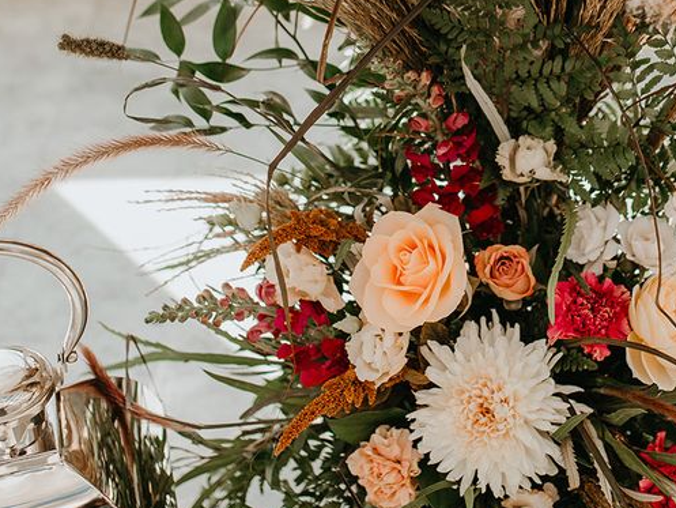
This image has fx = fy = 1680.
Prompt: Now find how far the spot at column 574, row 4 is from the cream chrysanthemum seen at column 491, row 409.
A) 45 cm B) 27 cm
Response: B

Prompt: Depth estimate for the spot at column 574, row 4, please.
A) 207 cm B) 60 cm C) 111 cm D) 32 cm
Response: C

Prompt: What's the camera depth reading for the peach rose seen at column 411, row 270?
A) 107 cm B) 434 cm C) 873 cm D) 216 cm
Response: A

